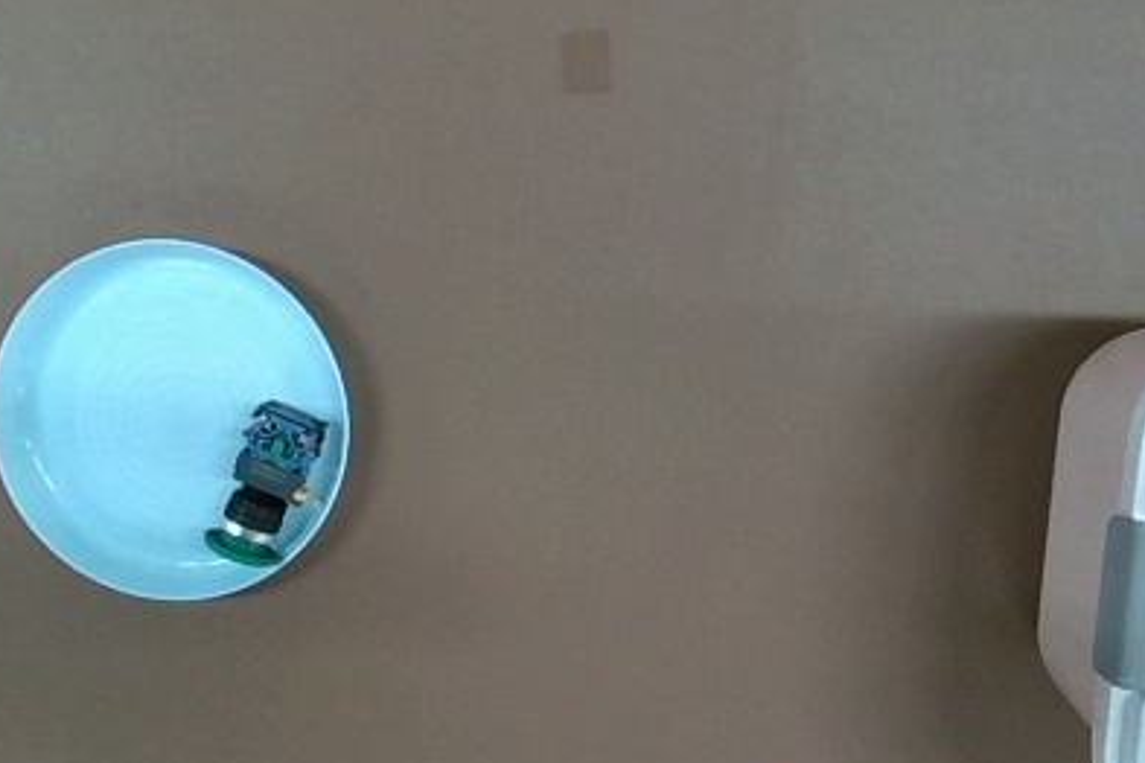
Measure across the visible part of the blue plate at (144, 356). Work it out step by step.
Actual span ~ 18.4 cm
Edge pixels: (168, 240), (168, 598)
Span in the image = 598 - 240 = 358 px
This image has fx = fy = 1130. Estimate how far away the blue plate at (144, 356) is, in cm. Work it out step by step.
Depth = focal length * actual span / span in the image = 1130 * 18.4 / 358 = 58.1 cm
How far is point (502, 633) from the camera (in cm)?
59.6
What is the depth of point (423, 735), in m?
0.606
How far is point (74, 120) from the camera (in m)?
0.572
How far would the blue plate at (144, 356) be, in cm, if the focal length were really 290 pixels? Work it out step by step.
Depth = focal length * actual span / span in the image = 290 * 18.4 / 358 = 14.9 cm
